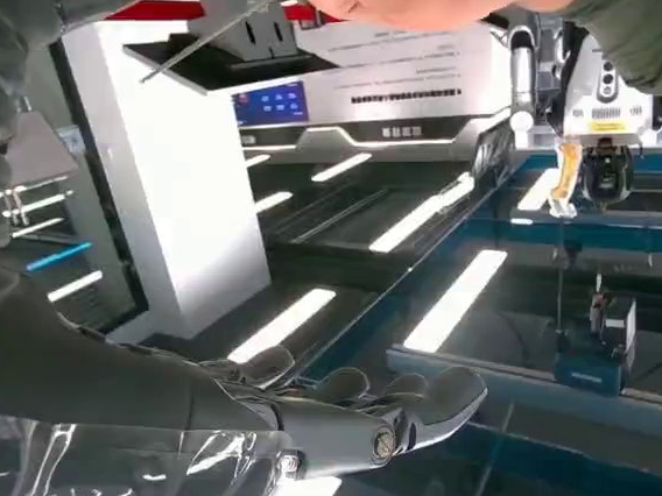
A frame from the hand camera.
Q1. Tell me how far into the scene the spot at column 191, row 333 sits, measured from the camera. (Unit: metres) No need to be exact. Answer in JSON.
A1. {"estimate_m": 4.1}

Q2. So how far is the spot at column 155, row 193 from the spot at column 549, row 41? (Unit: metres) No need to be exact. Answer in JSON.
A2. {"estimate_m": 2.8}

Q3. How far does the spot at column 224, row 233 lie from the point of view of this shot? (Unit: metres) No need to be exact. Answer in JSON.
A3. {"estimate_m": 4.3}

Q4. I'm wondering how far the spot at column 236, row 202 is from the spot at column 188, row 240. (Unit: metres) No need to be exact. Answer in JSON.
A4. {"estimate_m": 0.6}

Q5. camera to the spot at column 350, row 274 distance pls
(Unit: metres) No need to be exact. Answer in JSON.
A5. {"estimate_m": 4.9}

